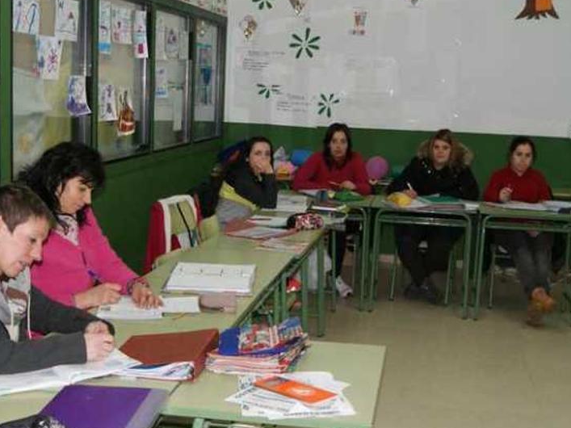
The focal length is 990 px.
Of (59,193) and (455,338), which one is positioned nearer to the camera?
(59,193)

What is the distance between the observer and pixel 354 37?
847 cm

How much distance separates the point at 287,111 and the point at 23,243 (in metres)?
5.98

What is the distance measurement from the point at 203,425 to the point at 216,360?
0.93 feet

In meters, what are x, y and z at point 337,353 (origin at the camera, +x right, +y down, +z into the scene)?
(0.16, 0.43, 3.07)

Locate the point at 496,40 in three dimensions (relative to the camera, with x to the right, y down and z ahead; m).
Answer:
(1.75, -1.44, 8.29)

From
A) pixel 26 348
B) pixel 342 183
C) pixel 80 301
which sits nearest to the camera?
pixel 26 348

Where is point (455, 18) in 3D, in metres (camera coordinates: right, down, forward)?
(1.41, -1.64, 8.32)

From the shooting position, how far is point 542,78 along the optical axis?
8.28 m

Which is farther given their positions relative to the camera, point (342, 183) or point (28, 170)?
point (342, 183)

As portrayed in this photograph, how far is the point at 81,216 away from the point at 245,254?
0.95 m

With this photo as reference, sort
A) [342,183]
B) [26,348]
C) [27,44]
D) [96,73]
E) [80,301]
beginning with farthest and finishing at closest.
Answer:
[342,183] → [96,73] → [27,44] → [80,301] → [26,348]

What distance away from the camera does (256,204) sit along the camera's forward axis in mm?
6439

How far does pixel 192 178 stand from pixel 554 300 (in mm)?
2848

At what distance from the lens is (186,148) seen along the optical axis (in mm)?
7522

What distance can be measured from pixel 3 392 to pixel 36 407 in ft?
0.45

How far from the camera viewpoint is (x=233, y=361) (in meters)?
2.84

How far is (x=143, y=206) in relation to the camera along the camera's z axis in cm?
646

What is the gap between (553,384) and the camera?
5330 millimetres

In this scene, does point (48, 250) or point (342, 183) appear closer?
point (48, 250)

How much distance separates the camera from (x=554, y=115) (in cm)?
830

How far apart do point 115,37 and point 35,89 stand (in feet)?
3.70

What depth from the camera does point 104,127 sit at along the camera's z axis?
5.91m
